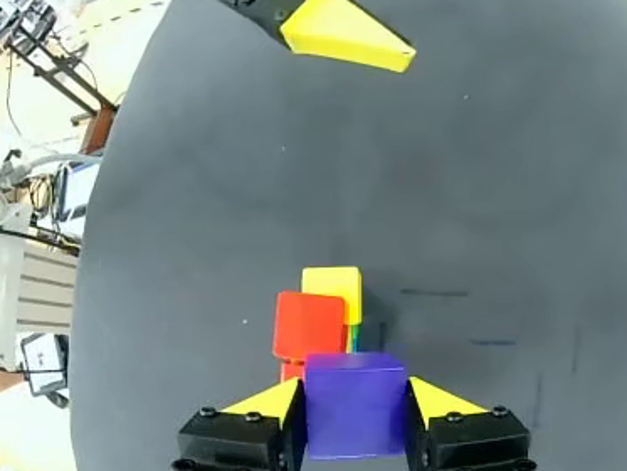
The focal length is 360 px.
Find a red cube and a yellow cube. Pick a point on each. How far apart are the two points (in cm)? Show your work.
Red cube: at (310, 320), depth ≈ 15.1 cm
Yellow cube: at (335, 281), depth ≈ 18.5 cm
Difference in the image plane ≈ 1.6 cm
Depth difference = 18.5 - 15.1 = 3.4 cm
Distance = sqrt(difference in the image plane^2 + depth difference^2) = sqrt(1.6^2 + 3.4^2) = 3.8 cm
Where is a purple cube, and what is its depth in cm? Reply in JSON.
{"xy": [353, 391], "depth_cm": 9.3}
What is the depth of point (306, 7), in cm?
8.5
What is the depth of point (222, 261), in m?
0.283
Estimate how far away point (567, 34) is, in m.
0.305
